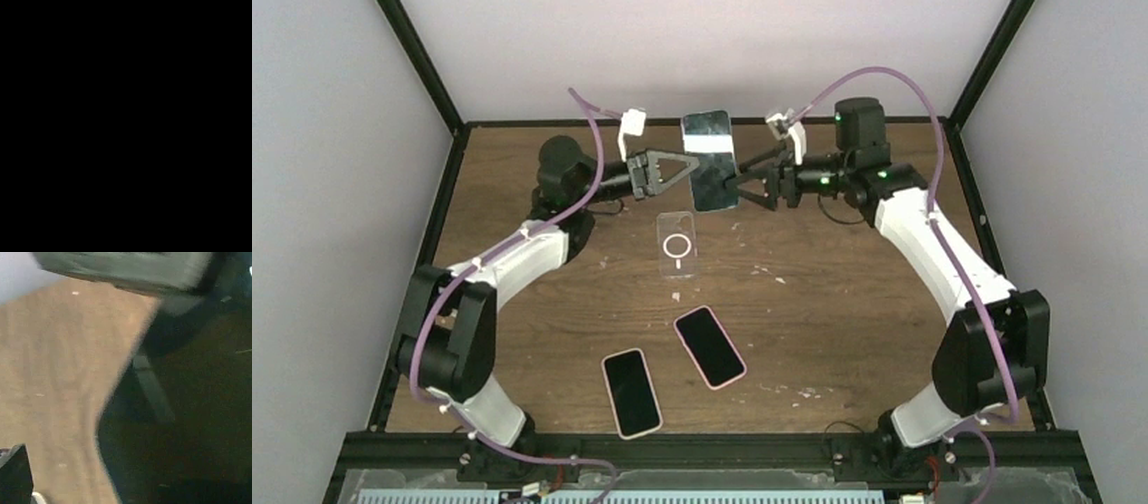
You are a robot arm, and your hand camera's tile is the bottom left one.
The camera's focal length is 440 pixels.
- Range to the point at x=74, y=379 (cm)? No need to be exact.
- About 57 centimeters from the camera.
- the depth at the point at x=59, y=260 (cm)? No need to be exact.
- It's roughly 16 centimeters from the lens.
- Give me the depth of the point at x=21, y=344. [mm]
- 655 millimeters from the camera.
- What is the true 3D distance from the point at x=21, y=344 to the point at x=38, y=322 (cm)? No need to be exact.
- Close to 4 centimeters.
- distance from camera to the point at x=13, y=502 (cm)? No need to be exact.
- I'd say 9 centimeters.
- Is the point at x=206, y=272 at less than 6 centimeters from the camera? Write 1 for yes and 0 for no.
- 0
